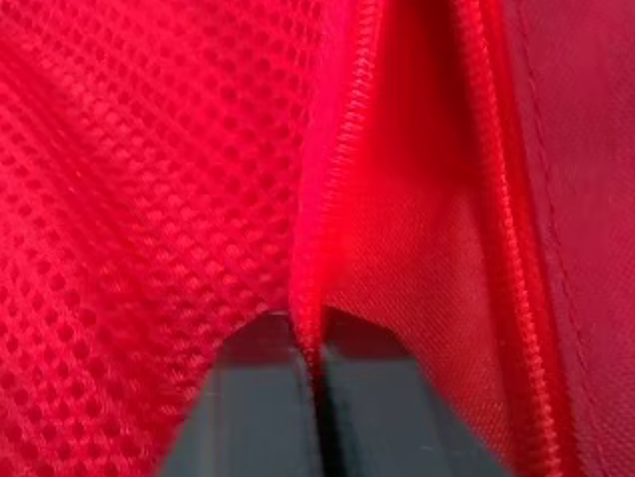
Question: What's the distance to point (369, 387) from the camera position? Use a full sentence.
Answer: In this image, the depth of point (369, 387) is roughly 7.2 cm.

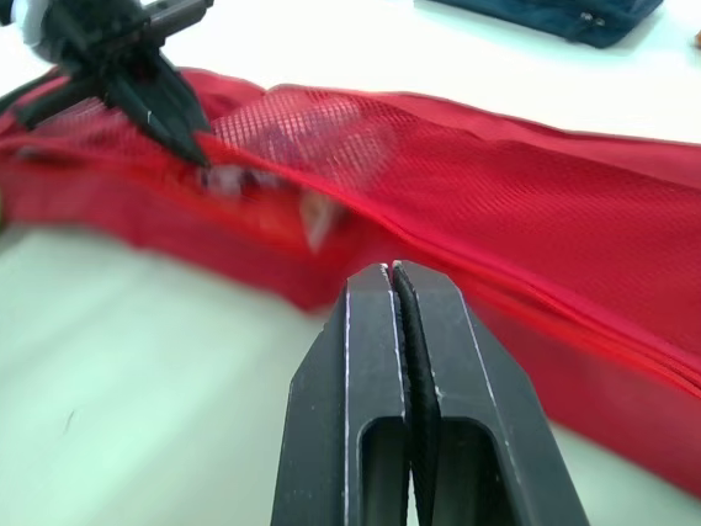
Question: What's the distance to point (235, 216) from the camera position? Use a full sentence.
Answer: In this image, the depth of point (235, 216) is roughly 23.3 cm.

